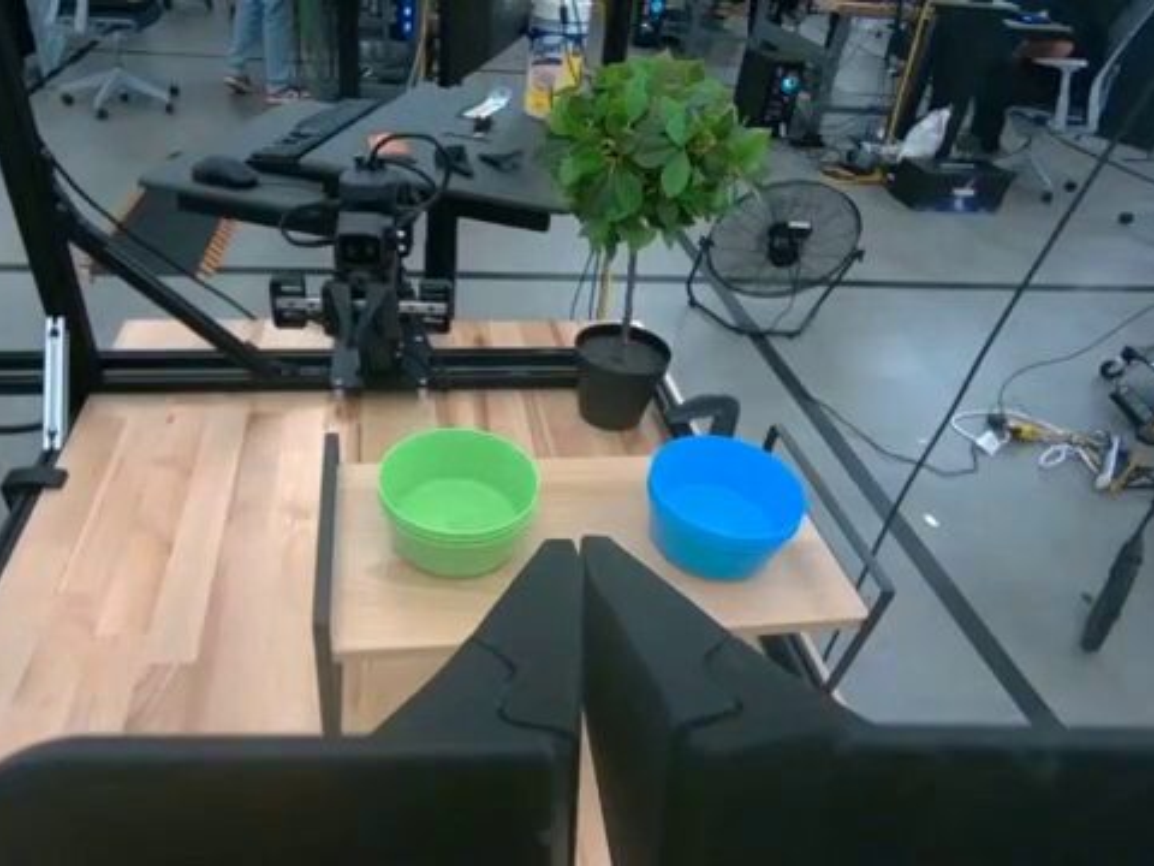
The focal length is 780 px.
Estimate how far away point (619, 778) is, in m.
0.081
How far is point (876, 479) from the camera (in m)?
2.270
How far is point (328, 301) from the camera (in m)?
0.773
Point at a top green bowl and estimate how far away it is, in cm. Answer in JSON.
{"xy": [455, 472], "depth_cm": 63.0}
